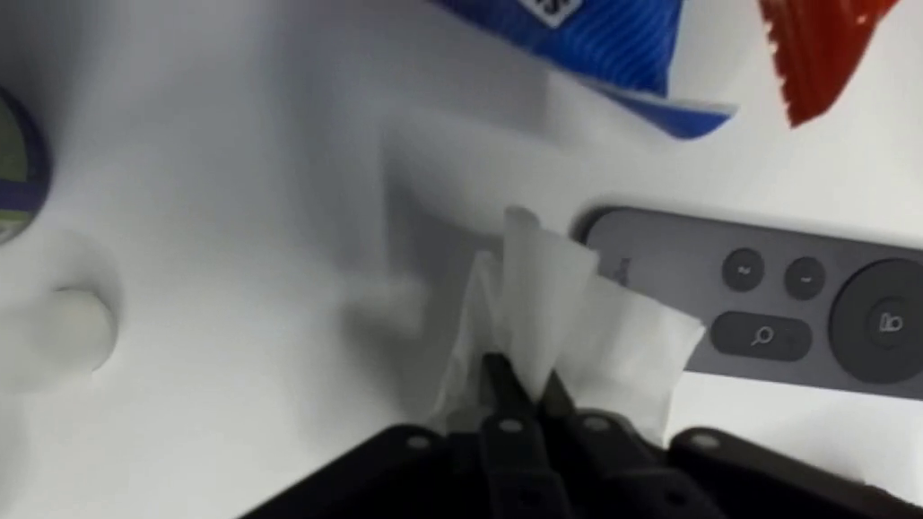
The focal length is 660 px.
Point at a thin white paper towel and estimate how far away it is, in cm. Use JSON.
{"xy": [613, 346], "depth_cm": 16.8}
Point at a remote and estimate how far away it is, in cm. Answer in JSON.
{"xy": [765, 300], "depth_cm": 20.1}
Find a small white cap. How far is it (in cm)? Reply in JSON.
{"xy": [48, 338], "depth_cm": 16.4}
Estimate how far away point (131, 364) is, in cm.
19.9
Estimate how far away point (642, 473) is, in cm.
10.5
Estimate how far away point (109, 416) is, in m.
0.201
